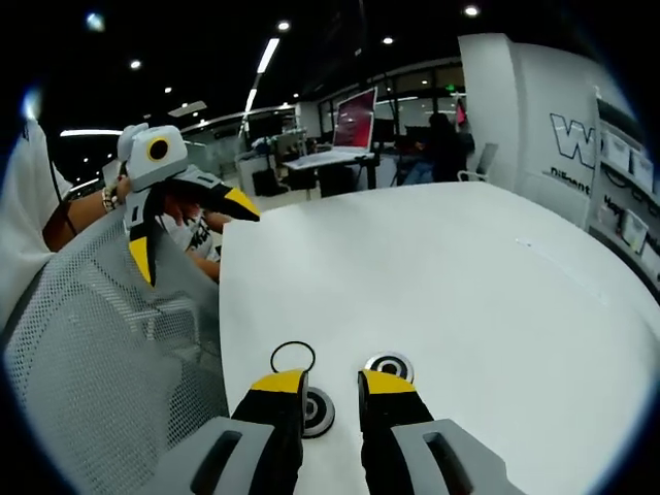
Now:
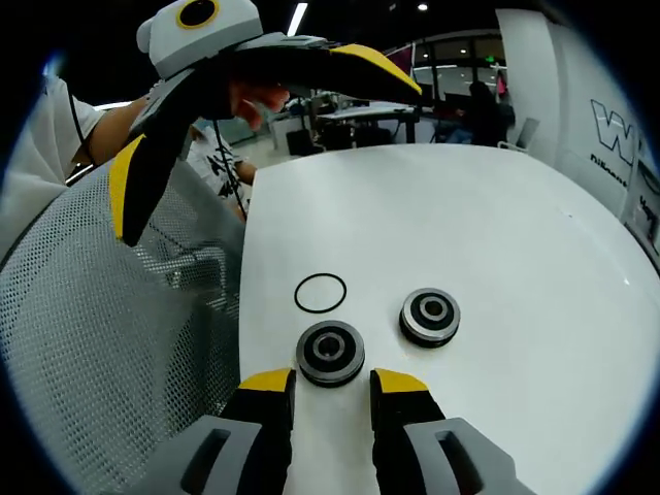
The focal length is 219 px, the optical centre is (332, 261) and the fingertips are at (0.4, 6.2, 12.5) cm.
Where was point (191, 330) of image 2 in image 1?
[171, 380]
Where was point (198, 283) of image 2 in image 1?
[172, 334]
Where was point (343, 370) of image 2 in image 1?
[319, 424]
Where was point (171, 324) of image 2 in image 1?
[152, 375]
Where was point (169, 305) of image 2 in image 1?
[149, 357]
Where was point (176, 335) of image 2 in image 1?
[157, 387]
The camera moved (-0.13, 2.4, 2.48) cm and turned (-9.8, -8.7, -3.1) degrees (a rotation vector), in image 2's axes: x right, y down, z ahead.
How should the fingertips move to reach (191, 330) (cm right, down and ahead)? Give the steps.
In image 1: (171, 380)
Lens distortion: too large to triangulate
Depth by eye ≈ 15.1 cm
Right of the camera ≈ -12.0 cm
Down from the camera ≈ 5.8 cm
From the fingertips = (right, down, depth) − fingertips = (-12.0, 5.8, 15.1) − (0.4, 6.2, 12.5) = (-12.4, -0.4, 2.6) cm
If I closed now, would that point be between the fingertips? no
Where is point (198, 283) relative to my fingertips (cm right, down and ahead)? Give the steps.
In image 1: (172, 334)
Lens distortion: too large to triangulate
Depth by eye ≈ 18.5 cm
Right of the camera ≈ -13.2 cm
Down from the camera ≈ 2.1 cm
From the fingertips = (right, down, depth) − fingertips = (-13.2, 2.1, 18.5) − (0.4, 6.2, 12.5) = (-13.6, -4.1, 6.0) cm
If I closed now, would that point be between the fingertips? no
